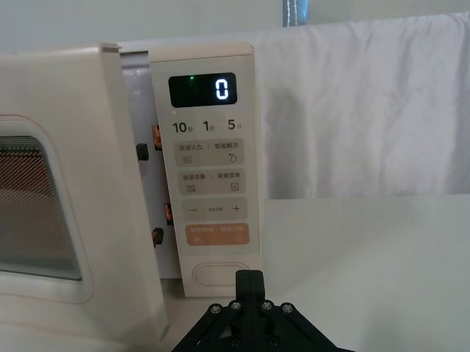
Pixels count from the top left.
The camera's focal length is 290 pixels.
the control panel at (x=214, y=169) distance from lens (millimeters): 248
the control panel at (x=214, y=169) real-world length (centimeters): 24
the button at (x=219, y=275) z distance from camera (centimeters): 29
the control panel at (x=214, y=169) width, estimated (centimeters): 8
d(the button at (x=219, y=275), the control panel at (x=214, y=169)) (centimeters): 11
